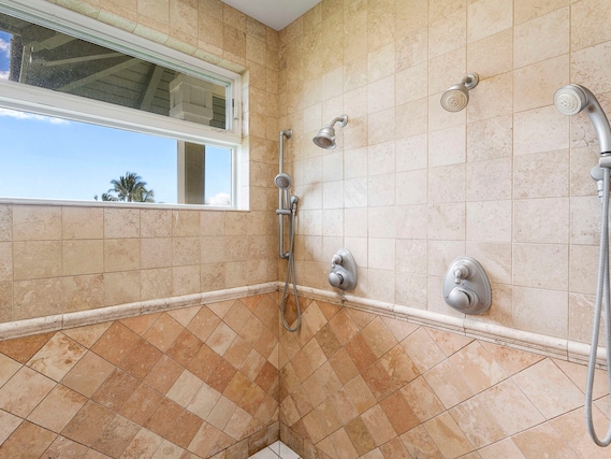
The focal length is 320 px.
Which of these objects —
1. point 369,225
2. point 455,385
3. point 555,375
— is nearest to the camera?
point 555,375

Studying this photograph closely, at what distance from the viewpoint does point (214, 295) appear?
1.69 metres

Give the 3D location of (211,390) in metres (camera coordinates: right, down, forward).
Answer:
(-0.51, 0.86, 1.68)

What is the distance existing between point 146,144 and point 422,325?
5.20 feet

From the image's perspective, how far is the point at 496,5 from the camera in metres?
1.18

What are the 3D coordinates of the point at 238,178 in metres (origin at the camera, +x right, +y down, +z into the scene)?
(-0.41, -0.31, 1.95)

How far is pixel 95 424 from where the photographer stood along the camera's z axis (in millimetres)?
1334

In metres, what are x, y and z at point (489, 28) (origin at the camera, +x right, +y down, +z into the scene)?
(0.68, -0.74, 1.20)

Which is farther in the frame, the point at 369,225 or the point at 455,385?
the point at 369,225

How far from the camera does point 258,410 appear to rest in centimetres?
189

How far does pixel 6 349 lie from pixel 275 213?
136cm

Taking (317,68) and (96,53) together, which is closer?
(96,53)

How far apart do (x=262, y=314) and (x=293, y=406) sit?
57 cm

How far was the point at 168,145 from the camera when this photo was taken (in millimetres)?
1684

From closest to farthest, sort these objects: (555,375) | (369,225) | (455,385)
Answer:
1. (555,375)
2. (455,385)
3. (369,225)

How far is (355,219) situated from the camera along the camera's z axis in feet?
5.27

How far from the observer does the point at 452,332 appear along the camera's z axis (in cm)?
130

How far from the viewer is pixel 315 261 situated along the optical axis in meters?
1.81

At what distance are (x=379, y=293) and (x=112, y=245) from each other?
1242mm

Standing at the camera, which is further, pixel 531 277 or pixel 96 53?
pixel 96 53

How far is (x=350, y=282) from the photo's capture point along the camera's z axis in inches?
63.2

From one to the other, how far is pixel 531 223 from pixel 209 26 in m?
1.78

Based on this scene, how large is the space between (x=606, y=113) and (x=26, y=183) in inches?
82.5
